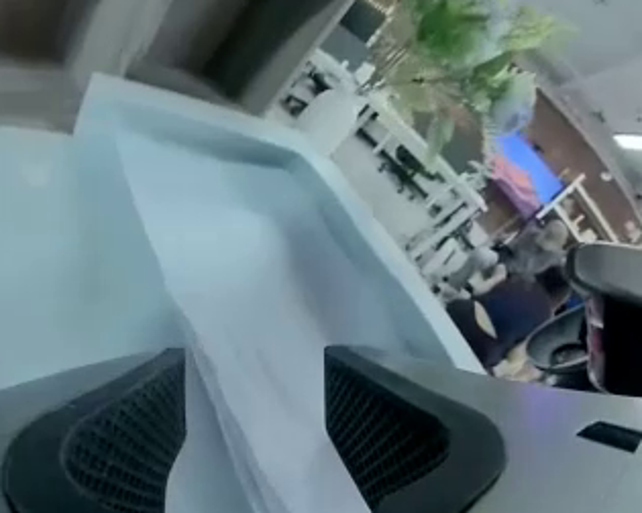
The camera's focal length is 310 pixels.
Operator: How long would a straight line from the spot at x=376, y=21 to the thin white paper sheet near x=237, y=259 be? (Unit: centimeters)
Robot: about 250.5 cm
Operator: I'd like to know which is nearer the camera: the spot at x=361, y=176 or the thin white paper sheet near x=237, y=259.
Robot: the thin white paper sheet near x=237, y=259
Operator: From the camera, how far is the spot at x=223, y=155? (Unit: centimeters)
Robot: about 24.6 cm
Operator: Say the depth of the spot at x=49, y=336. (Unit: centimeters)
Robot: about 10.6 cm
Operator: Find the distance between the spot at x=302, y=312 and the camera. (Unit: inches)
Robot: about 8.8 in
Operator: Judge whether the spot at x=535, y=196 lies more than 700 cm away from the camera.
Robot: no
